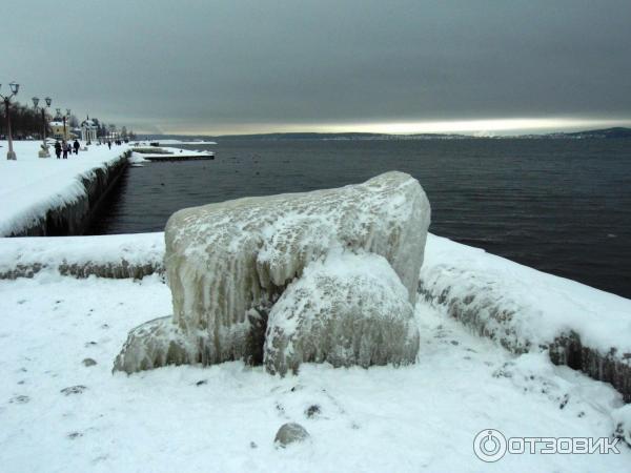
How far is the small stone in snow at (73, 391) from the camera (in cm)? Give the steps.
Opposite edges: (60, 392), (86, 387)
True span ≈ 30.6 cm
Span in the image = √((86 − 60)² + (392 − 387)²) = 26 px
Focal length ≈ 470 px
Depth = focal length × true span / span in the image = 470 × 30.6 / 26 = 553.2 cm
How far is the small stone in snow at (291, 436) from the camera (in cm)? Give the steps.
Opposite edges: (273, 440), (306, 430)
True span ≈ 31.8 cm
Span in the image = √((306 − 273)² + (440 − 430)²) = 34 px
Depth = focal length × true span / span in the image = 470 × 31.8 / 34 = 439.6 cm
